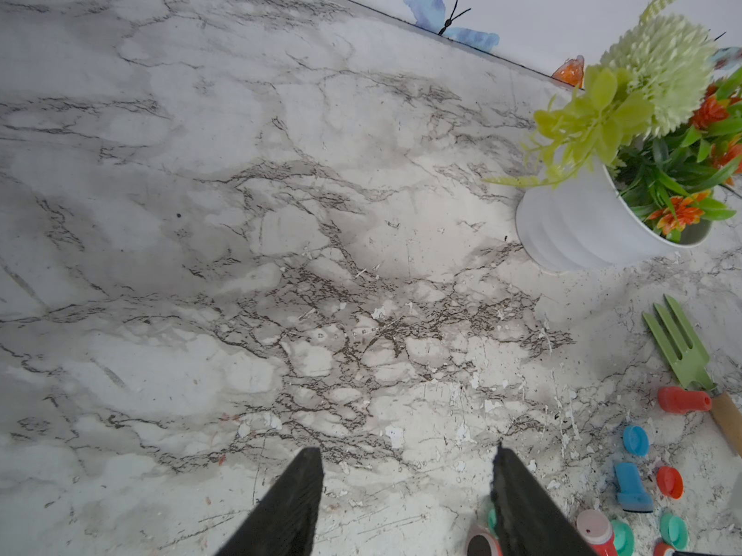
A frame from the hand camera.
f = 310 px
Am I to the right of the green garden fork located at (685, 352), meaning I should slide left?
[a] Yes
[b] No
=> [b]
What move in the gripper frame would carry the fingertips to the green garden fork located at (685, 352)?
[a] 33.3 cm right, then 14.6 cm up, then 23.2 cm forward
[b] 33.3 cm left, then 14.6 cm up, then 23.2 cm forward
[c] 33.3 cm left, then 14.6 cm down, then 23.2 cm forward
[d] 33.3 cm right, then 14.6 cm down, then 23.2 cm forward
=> [d]
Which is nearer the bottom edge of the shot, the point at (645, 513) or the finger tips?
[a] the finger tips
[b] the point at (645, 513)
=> [b]
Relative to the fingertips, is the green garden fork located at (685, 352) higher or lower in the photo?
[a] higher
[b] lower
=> [a]
